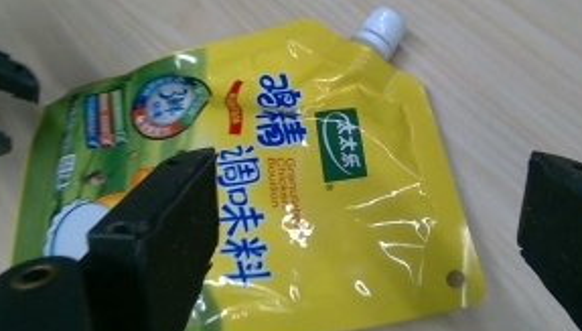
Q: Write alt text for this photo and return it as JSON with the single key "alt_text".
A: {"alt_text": "A yellow and green spouted pouch with blue Chinese lettering lies on a pale surface between black gripper jaws."}
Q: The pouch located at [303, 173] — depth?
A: That's 19.1 centimetres.
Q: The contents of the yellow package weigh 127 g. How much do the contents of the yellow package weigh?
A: 127 g
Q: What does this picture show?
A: A robot gripper's black jaws are positioned around a shiny yellow seasoning pouch with a white cap, lying on a light wood-look surface.
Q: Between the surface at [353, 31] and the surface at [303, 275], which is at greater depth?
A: The more distant is the surface at [353, 31].
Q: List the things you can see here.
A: yellow pouch with white cap, black gripper parts, light tabletop
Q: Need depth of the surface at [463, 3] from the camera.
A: Close to 22.2 centimetres.
